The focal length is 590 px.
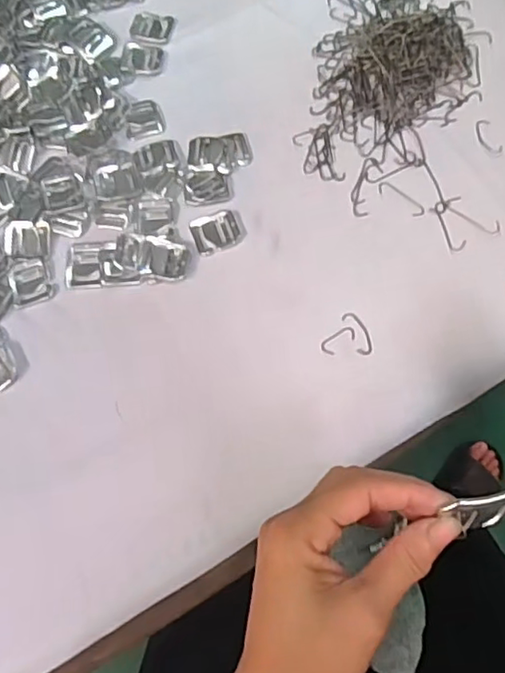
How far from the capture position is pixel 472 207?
1.451 ft

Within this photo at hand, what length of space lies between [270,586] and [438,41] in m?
0.442

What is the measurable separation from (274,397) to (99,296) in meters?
0.148

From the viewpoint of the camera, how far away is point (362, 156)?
46.4 centimetres

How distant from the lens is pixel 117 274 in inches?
17.30

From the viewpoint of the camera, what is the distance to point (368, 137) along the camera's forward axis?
1.537ft

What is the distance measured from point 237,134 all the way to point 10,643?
0.387m

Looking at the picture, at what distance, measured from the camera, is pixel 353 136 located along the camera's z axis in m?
0.470

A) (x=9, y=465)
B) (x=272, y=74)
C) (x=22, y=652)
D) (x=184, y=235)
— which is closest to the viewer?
(x=22, y=652)

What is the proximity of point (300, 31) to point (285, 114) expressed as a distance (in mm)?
87

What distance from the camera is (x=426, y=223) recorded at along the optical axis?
1.444 feet

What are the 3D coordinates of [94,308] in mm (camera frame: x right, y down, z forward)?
(-114, -20, 438)

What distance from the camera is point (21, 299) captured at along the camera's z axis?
0.441 metres

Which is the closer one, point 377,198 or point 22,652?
point 22,652

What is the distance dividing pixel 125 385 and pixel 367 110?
288mm

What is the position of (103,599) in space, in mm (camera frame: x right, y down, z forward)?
(-92, 163, 370)

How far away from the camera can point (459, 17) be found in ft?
1.650

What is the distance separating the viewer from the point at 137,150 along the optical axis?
47.8 centimetres

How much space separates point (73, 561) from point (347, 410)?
0.658 ft

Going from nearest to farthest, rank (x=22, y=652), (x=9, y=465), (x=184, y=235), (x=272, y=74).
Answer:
(x=22, y=652) → (x=9, y=465) → (x=184, y=235) → (x=272, y=74)

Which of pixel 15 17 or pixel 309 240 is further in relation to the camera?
pixel 15 17

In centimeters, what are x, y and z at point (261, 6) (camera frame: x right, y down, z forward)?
(0.9, -29.0, 52.4)

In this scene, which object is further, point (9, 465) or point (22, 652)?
point (9, 465)
